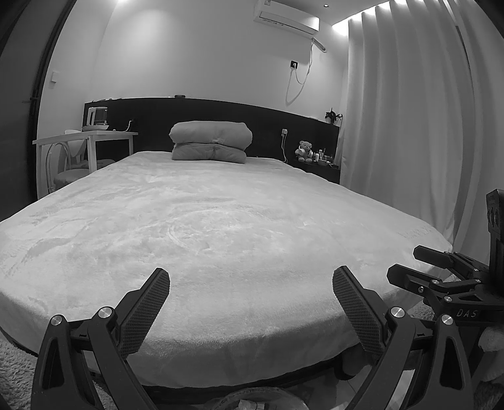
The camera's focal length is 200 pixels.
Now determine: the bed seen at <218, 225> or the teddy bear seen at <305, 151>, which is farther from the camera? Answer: the teddy bear
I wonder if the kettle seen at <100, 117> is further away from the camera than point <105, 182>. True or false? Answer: true
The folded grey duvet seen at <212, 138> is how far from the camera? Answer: roughly 159 centimetres
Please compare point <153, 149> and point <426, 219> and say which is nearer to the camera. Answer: point <426, 219>
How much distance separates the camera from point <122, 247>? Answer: roughly 28 centimetres
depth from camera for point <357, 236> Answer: roughly 46 centimetres
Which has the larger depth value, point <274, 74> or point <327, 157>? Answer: point <327, 157>
